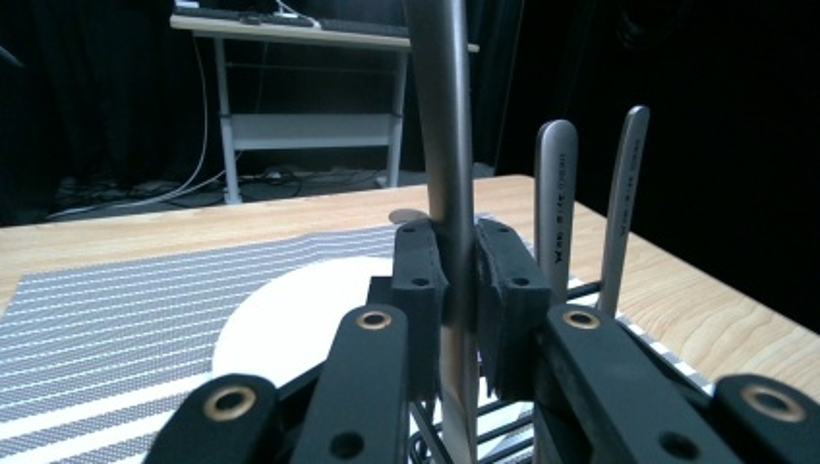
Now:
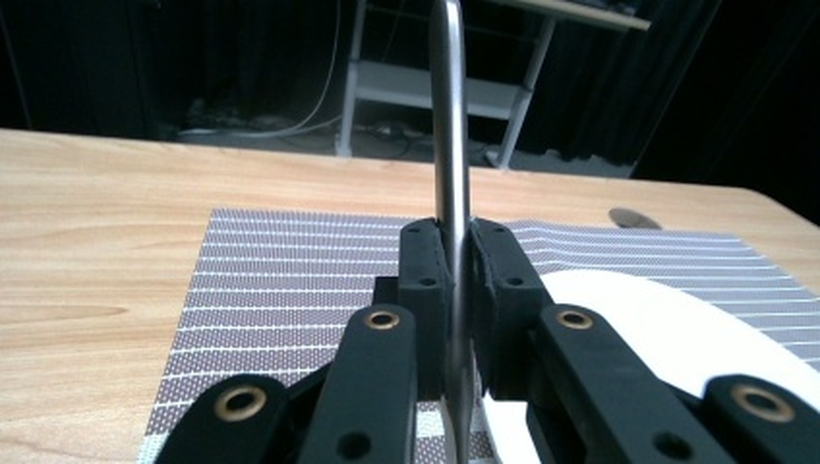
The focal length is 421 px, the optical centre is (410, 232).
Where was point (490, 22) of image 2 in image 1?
[350, 62]
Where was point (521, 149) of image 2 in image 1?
[404, 169]
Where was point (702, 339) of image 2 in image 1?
hidden
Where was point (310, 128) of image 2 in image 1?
[197, 186]
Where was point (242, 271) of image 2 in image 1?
[46, 316]
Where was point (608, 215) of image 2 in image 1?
[387, 216]
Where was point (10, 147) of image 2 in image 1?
out of view
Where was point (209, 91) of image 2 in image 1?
[80, 168]
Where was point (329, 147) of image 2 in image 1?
[220, 201]
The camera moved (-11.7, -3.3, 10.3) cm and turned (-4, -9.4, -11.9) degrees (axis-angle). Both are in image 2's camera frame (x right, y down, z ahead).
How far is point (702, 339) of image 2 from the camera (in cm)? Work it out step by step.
In image 1: hidden, so can't triangulate
Depth ~ 24.8 cm
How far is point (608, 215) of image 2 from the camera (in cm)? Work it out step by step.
In image 1: (387, 216)
Lens distortion: small
Corrected for the turn = (387, 216) rotated by (4, 9.4, 11.9) degrees = (463, 189)
Disparity in x = 463 - 608 = -145 px
Pixels from centre = 463 - 410 = 53 px
Depth = (focal length * move right - pixels from centre * move ahead) / disparity = (421 * (-11.7) - 53 * 10.3) / (-145) = (-4925.7 - 545.9) / (-145) = -5471.6 / (-145) = 37.7 cm
